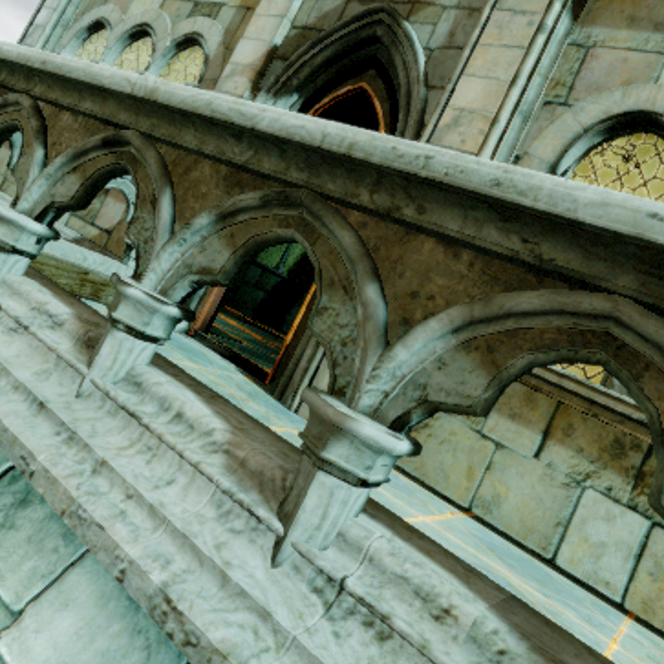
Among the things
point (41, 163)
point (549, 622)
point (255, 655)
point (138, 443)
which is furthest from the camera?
point (41, 163)

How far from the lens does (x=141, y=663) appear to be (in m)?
1.39

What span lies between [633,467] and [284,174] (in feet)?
8.56

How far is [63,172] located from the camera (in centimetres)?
263

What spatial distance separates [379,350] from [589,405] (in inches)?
90.3

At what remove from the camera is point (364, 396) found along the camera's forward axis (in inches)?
60.1

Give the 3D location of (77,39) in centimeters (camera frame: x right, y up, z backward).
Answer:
(-334, 393, -789)

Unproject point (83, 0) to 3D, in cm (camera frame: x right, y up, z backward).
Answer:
(-335, 455, -803)

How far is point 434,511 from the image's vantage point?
3413 millimetres

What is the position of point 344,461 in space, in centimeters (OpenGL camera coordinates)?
(4, -32, -151)

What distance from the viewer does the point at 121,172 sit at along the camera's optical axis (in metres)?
2.48

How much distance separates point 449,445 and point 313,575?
2474mm

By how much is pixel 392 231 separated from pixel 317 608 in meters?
0.97

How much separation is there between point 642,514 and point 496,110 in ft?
9.14

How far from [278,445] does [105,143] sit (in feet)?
4.85

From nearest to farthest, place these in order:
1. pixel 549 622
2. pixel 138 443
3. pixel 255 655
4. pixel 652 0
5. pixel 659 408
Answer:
pixel 659 408 < pixel 255 655 < pixel 549 622 < pixel 138 443 < pixel 652 0

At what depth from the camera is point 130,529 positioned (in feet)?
5.36

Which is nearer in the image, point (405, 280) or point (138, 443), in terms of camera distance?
point (405, 280)

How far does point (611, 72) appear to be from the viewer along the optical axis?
3.75m

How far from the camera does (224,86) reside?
568 cm

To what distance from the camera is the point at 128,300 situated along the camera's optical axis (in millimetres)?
2078

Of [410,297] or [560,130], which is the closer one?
[410,297]

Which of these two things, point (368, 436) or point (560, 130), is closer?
point (368, 436)
